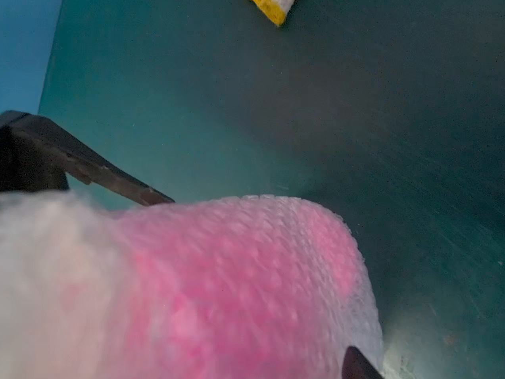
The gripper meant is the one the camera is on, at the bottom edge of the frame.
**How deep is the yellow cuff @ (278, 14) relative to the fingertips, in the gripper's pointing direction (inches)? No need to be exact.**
8 in

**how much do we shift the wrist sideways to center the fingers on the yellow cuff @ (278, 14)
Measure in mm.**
right: 22 mm

